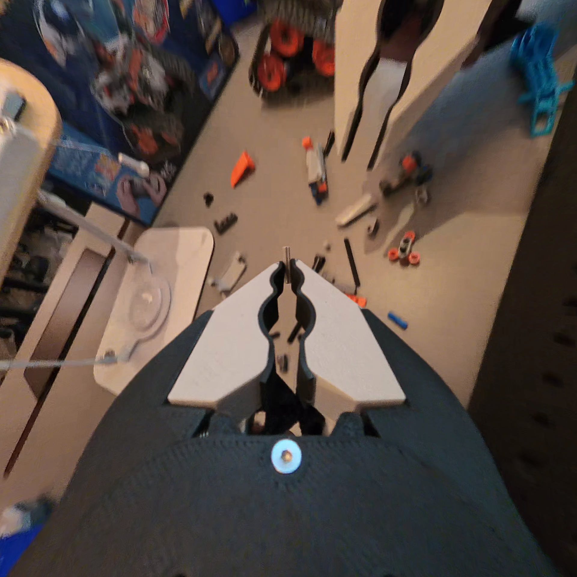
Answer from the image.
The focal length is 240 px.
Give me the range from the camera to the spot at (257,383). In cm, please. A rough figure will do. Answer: 7
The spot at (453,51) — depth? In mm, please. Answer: 110
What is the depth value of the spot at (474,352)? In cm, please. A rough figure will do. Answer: 16
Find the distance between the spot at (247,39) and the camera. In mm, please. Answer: 395
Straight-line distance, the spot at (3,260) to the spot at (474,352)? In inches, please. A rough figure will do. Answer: 13
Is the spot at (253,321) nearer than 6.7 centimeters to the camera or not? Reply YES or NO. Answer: NO
